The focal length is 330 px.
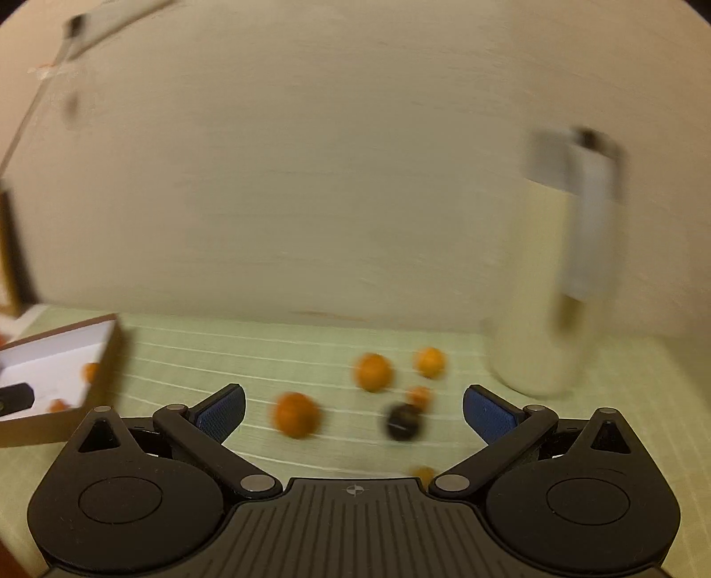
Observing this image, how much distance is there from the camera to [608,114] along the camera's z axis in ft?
0.85

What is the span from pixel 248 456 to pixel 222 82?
1.350 ft

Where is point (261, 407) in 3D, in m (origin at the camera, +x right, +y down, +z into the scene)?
(-0.095, 0.099, 0.311)

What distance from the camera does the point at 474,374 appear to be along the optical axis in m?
0.34

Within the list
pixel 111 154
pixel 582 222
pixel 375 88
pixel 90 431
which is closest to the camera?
pixel 90 431

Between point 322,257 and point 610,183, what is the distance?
1.083ft

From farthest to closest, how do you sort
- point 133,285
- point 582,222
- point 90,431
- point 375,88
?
point 133,285 > point 375,88 > point 582,222 > point 90,431

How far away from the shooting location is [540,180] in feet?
0.77

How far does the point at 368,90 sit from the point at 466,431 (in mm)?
360

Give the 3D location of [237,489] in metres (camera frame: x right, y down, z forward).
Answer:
(-0.023, 0.035, 0.055)

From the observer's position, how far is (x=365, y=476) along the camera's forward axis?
243 millimetres

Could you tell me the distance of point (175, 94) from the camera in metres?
0.32

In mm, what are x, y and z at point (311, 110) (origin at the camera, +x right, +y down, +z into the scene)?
(-50, -222, 322)

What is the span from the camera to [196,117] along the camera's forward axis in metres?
0.33

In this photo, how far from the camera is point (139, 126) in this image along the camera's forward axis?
340mm

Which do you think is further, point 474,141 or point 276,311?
point 276,311

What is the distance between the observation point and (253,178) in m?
0.37

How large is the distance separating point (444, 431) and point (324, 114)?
0.35 metres

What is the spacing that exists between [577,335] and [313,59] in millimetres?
393

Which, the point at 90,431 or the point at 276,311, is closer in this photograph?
the point at 90,431

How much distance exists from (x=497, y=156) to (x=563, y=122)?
0.325ft

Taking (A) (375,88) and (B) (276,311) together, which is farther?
(B) (276,311)

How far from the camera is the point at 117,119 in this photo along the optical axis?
333mm
